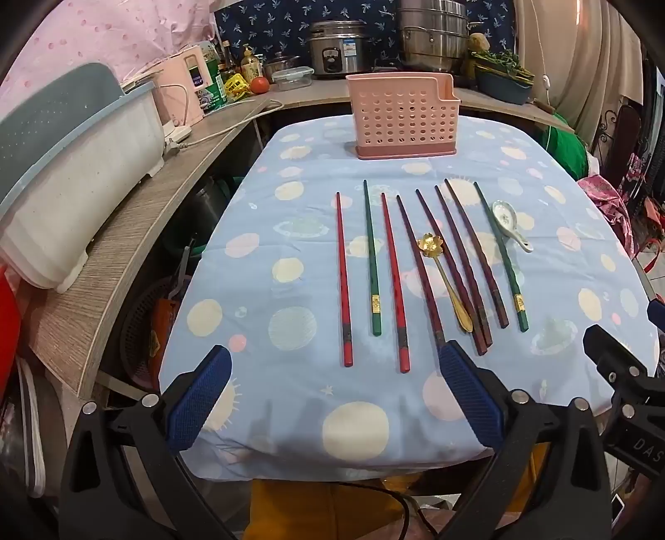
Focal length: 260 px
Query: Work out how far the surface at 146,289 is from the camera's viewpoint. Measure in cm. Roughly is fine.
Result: Looks like 53 centimetres.
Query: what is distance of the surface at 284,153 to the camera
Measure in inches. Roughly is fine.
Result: Its depth is about 19 inches.
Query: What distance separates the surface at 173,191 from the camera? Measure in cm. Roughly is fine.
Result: Depth: 31 centimetres.
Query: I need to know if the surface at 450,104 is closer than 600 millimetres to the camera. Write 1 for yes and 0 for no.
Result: 1
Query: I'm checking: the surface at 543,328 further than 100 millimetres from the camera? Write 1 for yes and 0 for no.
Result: 1
